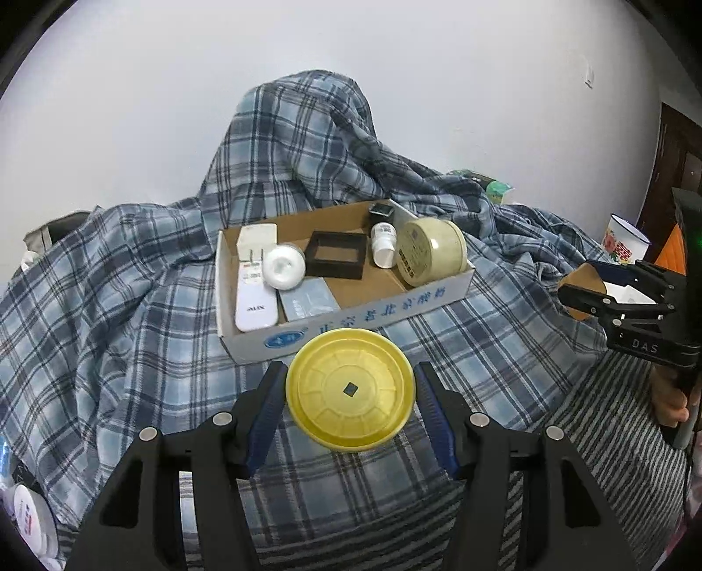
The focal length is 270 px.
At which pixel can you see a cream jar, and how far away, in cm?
(432,253), 23.3 cm

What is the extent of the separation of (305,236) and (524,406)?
0.317 meters

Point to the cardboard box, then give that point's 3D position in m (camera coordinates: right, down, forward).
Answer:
(351, 314), at (0.001, 0.014, 0.214)

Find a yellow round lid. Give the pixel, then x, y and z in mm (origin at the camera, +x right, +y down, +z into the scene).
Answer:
[350,389], at (0, 42, 117)

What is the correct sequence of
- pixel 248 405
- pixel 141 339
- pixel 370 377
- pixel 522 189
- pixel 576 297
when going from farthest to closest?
pixel 522 189
pixel 141 339
pixel 576 297
pixel 370 377
pixel 248 405

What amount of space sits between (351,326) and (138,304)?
239 mm

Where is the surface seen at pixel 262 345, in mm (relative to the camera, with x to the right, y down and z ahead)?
(-68, 38, 200)

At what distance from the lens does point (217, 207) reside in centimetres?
28.1

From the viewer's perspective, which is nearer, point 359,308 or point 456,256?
point 359,308

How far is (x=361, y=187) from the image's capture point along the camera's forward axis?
35.6 centimetres

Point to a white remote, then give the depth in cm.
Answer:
(257,288), 25.7 cm

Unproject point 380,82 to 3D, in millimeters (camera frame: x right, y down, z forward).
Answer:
(55, -394, 380)

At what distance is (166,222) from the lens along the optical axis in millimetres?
277

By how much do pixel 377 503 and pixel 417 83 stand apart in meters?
0.621

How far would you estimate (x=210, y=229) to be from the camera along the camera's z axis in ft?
0.963

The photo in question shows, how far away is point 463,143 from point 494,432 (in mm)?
649

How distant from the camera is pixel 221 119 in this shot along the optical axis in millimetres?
330

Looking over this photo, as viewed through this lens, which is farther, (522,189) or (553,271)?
(522,189)

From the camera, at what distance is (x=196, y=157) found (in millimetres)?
352

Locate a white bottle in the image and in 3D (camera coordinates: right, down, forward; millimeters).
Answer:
(284,267), at (-57, -25, 227)

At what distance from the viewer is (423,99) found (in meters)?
0.425

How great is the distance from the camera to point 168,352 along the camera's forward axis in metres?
0.202
